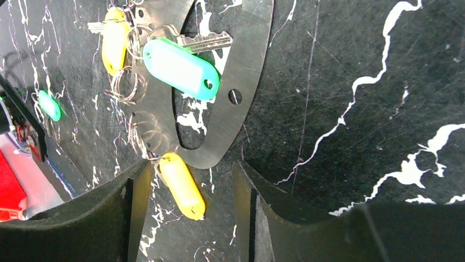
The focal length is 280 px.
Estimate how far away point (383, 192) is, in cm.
10.6
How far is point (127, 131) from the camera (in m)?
0.223
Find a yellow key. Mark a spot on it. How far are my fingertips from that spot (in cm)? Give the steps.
Where the fingertips would meet: pixel (189, 165), depth ≈ 14.9 cm
Yellow key: pixel (182, 187), depth ≈ 18.7 cm
Ahead = object depth - fingertip depth = 18.7 - 14.9 = 3.8 cm
Right of the fingertips ≈ -0.7 cm
Down from the fingertips ≈ 1.9 cm
Straight-line distance = sqrt(ahead^2 + right^2 + down^2) = sqrt(3.8^2 + (-0.7)^2 + 1.9^2) = 4.3 cm
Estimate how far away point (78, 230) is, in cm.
6.2
